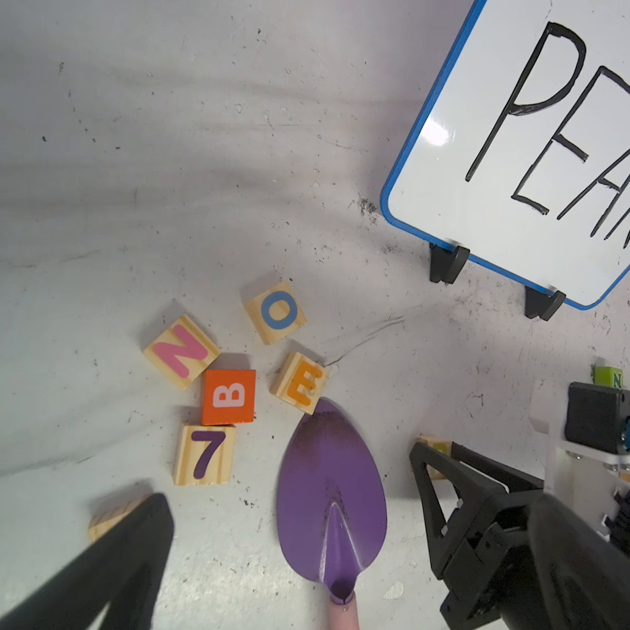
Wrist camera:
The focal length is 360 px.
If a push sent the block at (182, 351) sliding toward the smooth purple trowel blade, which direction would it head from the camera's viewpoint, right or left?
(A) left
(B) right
(B) right
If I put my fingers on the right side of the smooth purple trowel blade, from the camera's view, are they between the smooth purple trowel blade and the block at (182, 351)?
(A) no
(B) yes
(A) no
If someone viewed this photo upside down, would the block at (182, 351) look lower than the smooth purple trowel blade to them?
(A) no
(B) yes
(B) yes
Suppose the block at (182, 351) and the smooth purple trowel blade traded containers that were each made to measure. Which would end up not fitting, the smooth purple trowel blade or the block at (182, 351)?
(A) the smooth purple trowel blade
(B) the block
(A) the smooth purple trowel blade
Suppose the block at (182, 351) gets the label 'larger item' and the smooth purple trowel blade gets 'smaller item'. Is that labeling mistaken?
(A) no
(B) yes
(B) yes
